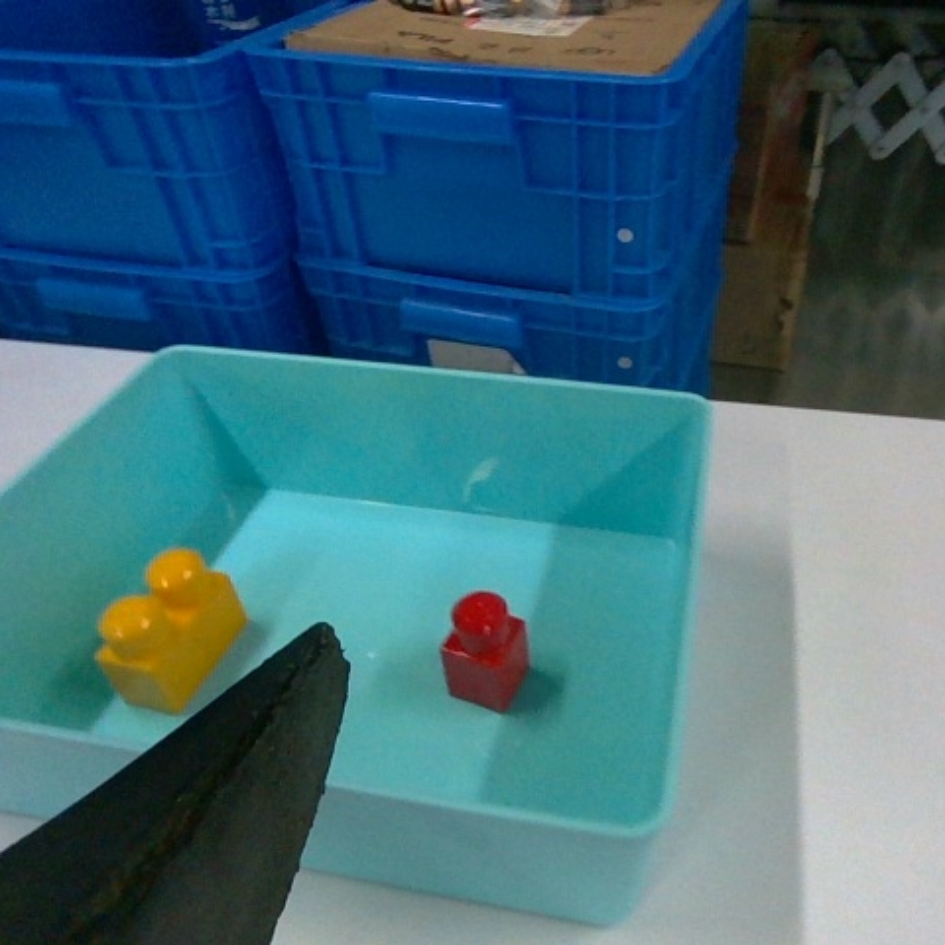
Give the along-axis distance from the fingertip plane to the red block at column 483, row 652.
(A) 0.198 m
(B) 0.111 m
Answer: (A) 0.198 m
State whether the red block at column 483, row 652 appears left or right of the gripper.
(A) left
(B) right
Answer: (A) left
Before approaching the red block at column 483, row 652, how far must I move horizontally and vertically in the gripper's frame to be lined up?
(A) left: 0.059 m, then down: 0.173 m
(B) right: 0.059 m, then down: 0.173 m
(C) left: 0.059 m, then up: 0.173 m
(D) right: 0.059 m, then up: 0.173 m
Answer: (A) left: 0.059 m, then down: 0.173 m
